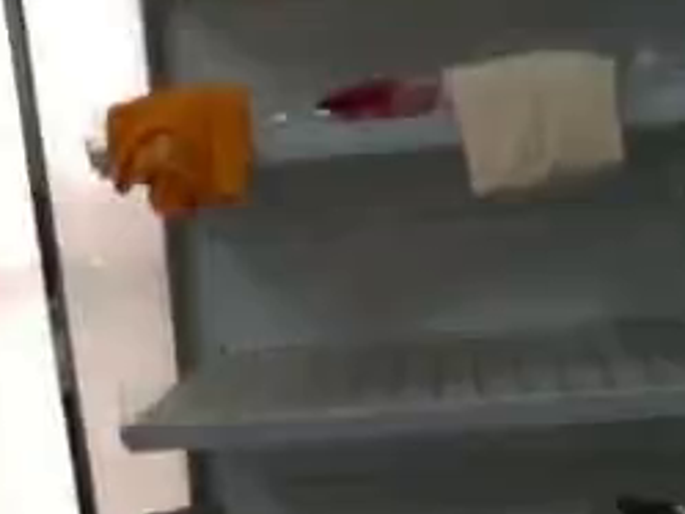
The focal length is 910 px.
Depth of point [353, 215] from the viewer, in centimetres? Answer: 152.5 centimetres.
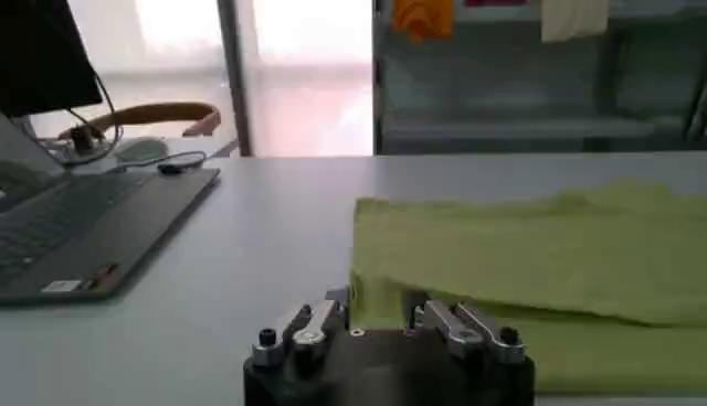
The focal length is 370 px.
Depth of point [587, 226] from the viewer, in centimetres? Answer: 42.2 centimetres.
